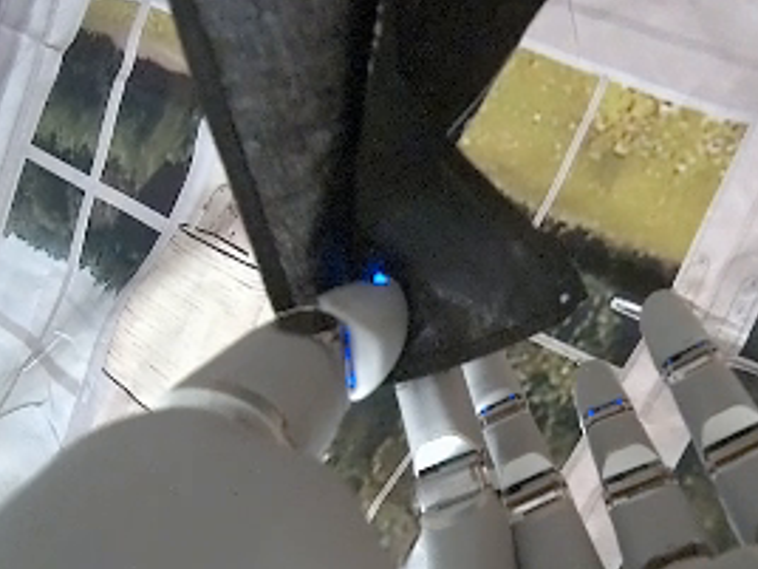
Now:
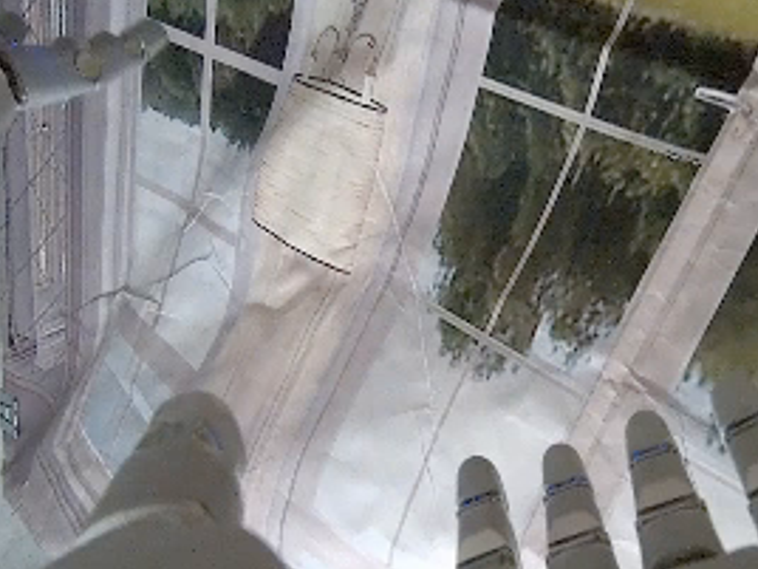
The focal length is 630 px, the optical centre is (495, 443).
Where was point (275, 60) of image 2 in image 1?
[163, 208]
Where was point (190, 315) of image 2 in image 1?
[5, 468]
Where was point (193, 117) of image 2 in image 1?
[61, 251]
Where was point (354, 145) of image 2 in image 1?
[232, 304]
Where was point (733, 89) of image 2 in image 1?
[651, 305]
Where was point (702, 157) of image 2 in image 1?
[617, 370]
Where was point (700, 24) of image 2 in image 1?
[618, 236]
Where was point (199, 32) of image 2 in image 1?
[85, 168]
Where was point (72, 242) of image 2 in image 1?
out of view
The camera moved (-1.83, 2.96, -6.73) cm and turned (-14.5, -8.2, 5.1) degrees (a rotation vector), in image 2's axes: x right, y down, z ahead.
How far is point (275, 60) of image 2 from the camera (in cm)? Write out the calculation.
In image 1: (163, 208)
Lens distortion: small, but non-square pixels can throw off triangulation
Depth ≈ 49.6 cm
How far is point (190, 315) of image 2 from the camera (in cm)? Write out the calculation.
In image 1: (5, 468)
Lens distortion: small, but non-square pixels can throw off triangulation
Depth ≈ 57.3 cm
